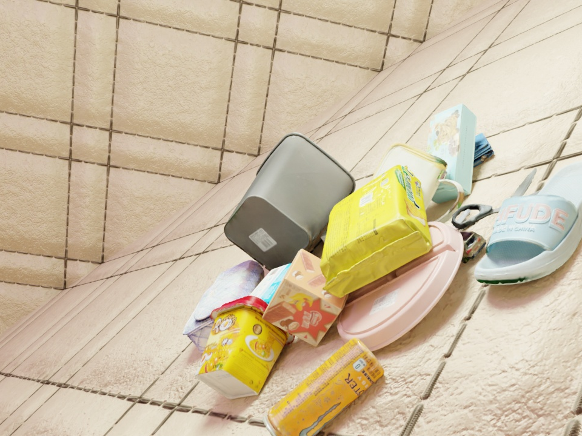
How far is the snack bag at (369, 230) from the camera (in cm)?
83.5
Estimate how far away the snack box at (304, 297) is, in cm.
83.2
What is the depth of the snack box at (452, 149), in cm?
100.6
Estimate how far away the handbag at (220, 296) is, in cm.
111.5
